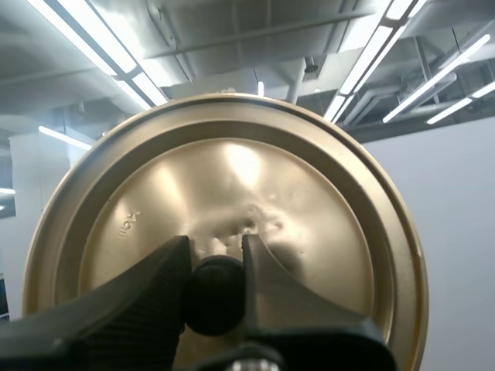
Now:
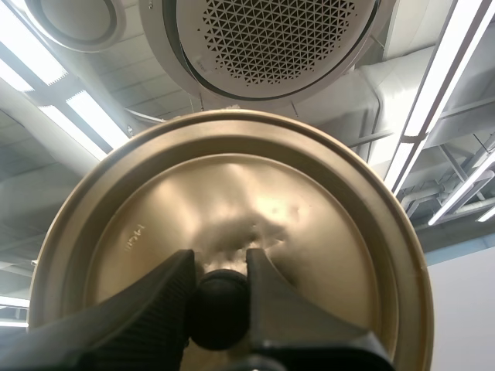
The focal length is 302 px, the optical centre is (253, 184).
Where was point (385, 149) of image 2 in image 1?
[361, 33]
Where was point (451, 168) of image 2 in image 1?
[419, 65]
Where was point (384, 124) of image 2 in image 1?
[367, 1]
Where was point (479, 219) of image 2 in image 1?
[427, 121]
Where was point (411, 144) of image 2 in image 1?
[390, 29]
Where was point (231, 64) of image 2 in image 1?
out of view
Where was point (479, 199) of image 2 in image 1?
[434, 102]
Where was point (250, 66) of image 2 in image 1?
out of view
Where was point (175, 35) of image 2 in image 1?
out of view
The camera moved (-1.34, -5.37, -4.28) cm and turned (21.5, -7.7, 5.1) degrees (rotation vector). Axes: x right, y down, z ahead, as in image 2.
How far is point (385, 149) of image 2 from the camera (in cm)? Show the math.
Same point in image 1: (361, 33)
Lens distortion: small
With the camera's turn undone = (361, 33) rotated by (-21.5, 7.7, -5.1) degrees = (386, 143)
Disparity in y = 143 − 149 = -6 px, too small to triangulate
Depth by eye ≈ 221.0 cm
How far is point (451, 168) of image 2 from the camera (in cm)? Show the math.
Same point in image 1: (419, 65)
Lens distortion: small
With the camera's turn undone = (419, 65) rotated by (-21.5, 7.7, -5.1) degrees = (453, 164)
Disparity in y = 164 − 168 = -4 px, too small to triangulate
Depth by eye ≈ 352.7 cm
